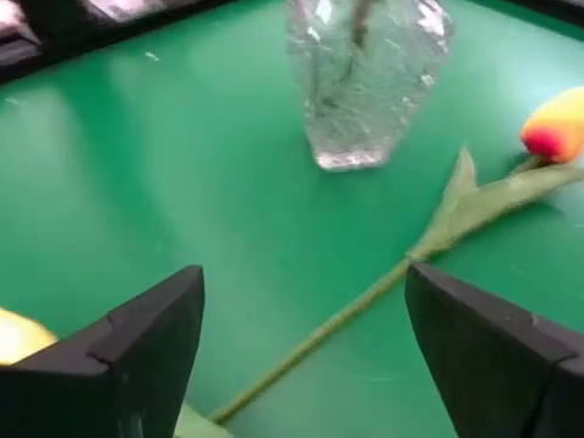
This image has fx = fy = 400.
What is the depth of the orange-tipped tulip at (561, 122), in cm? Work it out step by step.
Actual size ~ 4.6 cm
Endpoints: (545, 159), (578, 87)
Size in the image = sqrt((578 - 545)**2 + (159 - 87)**2) = 79 px
Depth = focal length * actual size / size in the image = 400 * 4.6 / 79 = 23.3 cm
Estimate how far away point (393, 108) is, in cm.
20.2
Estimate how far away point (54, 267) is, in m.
0.21
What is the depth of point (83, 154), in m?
0.27
